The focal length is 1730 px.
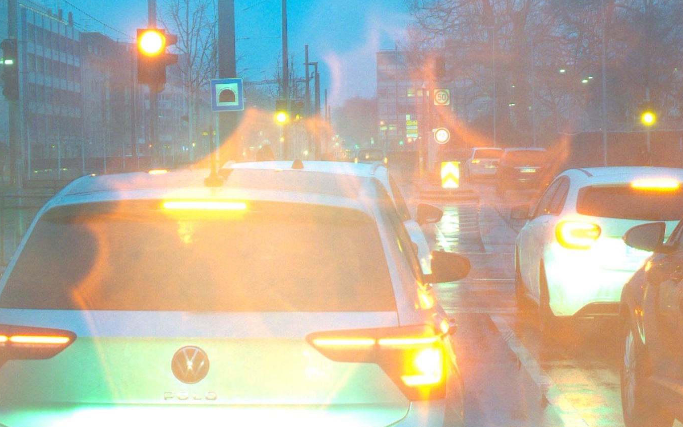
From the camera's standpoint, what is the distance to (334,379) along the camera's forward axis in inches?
204

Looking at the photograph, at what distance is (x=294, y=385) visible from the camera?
5.18 m

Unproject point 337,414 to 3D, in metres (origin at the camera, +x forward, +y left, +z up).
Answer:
(5.20, 0.01, -0.60)

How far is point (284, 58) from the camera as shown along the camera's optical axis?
31801 millimetres

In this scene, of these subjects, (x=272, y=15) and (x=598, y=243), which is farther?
(x=272, y=15)

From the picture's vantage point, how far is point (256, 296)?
519cm

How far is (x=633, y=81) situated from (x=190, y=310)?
8.98 meters

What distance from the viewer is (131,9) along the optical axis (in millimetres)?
31530

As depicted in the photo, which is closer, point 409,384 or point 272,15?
point 409,384

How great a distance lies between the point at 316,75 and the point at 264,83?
97cm

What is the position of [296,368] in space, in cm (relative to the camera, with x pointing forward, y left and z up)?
(517, 14, -46)

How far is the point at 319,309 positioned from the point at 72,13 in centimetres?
2685

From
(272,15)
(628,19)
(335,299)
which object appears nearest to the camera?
(335,299)

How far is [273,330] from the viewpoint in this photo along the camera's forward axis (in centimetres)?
521

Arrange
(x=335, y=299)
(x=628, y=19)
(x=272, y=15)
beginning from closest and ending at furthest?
(x=335, y=299) < (x=628, y=19) < (x=272, y=15)

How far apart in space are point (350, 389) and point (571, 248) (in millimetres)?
8869

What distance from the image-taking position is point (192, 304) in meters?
5.18

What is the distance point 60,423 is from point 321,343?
81 cm

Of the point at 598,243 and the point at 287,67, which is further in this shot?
the point at 287,67

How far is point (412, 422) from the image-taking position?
5.20 meters

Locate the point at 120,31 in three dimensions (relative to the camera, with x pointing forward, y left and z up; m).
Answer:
(31.57, 4.03, 3.30)

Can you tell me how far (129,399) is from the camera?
5174 mm

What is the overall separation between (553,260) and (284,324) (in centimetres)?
890
